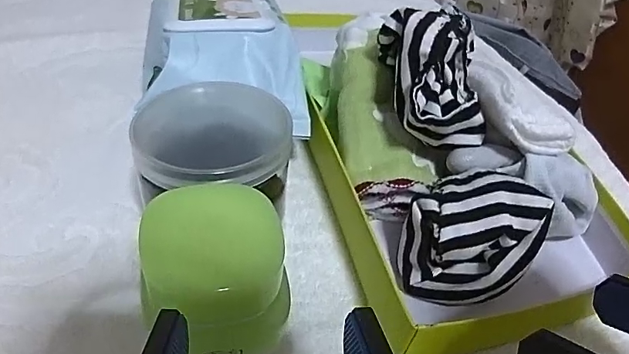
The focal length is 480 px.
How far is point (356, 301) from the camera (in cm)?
20.5
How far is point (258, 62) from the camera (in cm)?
24.8
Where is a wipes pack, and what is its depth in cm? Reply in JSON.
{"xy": [201, 34], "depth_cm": 24.5}
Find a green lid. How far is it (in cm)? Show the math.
Pixel: (210, 239)
Endpoints: (140, 253), (283, 253)
Size in the image = 283 - 140 = 143 px
True size ≈ 4.6 cm
Depth = focal length × true size / size in the image = 480 × 4.6 / 143 = 15.4 cm
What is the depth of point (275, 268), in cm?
15.1
